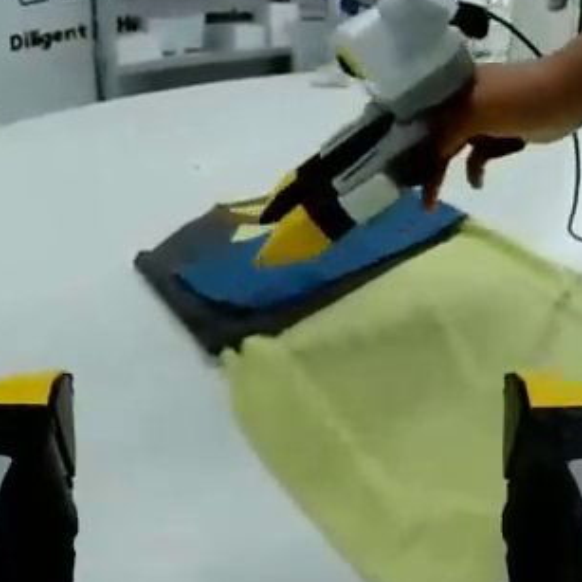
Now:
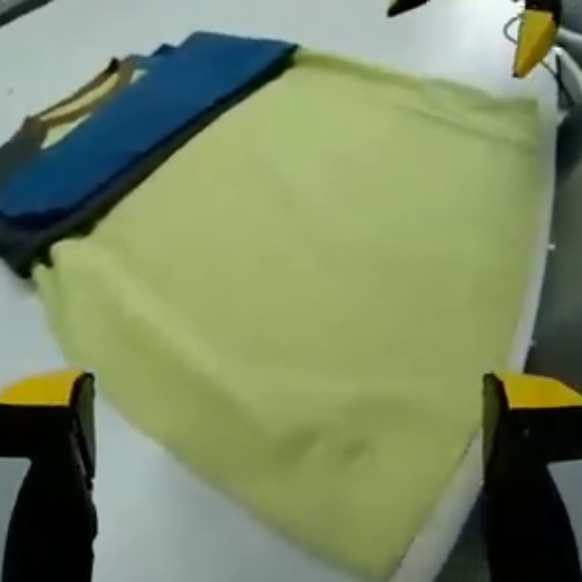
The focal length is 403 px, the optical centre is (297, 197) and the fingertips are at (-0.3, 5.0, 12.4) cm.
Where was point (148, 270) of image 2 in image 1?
[326, 384]
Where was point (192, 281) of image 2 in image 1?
[361, 403]
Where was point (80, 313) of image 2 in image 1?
[264, 405]
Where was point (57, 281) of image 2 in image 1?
[245, 371]
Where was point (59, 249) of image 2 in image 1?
[250, 344]
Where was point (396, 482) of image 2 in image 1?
[471, 573]
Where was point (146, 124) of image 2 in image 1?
[336, 254]
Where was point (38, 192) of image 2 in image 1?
[231, 283]
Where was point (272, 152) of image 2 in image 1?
[435, 307]
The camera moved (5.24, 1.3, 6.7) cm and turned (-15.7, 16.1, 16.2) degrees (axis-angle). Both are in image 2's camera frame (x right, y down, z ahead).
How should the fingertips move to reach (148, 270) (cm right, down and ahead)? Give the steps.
In image 1: (326, 384)
Lens distortion: too large to triangulate
Estimated depth ≈ 21.0 cm
Right of the camera ≈ -8.2 cm
Down from the camera ≈ 4.0 cm
Offset = (right, down, depth) - fingertips = (-8.2, 4.0, 21.0) - (-0.3, 5.0, 12.4) = (-7.9, -1.0, 8.6) cm
Is that point where the fingertips would close? no
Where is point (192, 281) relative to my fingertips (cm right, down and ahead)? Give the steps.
In image 1: (361, 403)
Lens distortion: too large to triangulate
Estimated depth ≈ 20.5 cm
Right of the camera ≈ -5.6 cm
Down from the camera ≈ 4.4 cm
Offset = (right, down, depth) - fingertips = (-5.6, 4.4, 20.5) - (-0.3, 5.0, 12.4) = (-5.3, -0.6, 8.1) cm
Is that point where the fingertips would close? no
